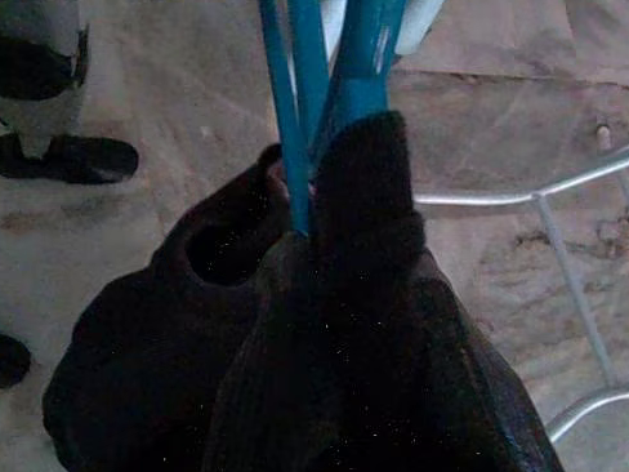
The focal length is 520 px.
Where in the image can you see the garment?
(155, 410)

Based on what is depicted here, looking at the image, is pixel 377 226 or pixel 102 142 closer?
pixel 377 226

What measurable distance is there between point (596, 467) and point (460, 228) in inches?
18.21

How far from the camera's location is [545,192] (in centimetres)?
81.7

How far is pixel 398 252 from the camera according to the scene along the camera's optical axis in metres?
0.061

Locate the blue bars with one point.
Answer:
(362, 17)

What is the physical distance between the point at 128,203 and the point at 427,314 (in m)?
0.741

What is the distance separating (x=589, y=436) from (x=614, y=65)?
81.9 cm

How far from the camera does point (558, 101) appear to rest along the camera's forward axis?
1.100 meters

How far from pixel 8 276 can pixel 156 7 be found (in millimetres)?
476

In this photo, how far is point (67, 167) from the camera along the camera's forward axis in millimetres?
685

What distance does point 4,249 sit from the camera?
0.676 meters

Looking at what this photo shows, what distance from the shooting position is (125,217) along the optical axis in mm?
738

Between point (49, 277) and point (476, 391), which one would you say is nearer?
point (476, 391)

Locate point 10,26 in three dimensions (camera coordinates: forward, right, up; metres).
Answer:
(0.356, -0.211, 0.146)

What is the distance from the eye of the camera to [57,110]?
18.07 inches

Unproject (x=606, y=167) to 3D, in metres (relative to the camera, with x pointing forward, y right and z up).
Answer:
(0.748, 0.419, 0.099)

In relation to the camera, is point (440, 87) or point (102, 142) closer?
point (102, 142)

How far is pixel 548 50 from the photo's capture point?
1129 millimetres
